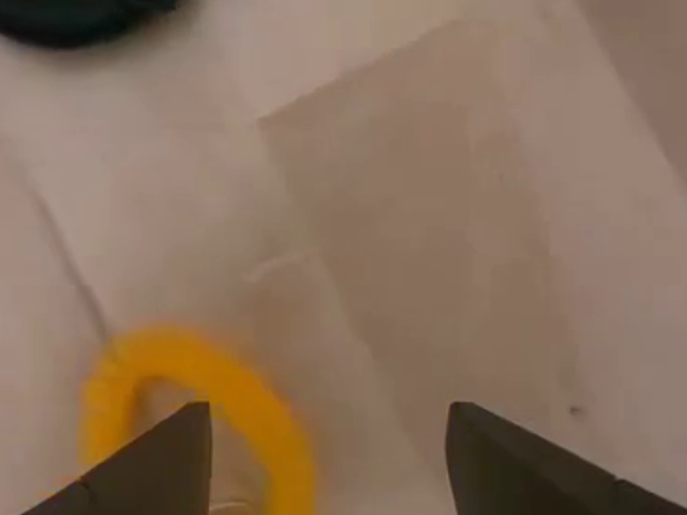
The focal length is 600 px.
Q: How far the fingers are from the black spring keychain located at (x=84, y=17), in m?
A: ~0.096 m.
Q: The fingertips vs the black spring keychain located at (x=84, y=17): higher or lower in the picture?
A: Lower.
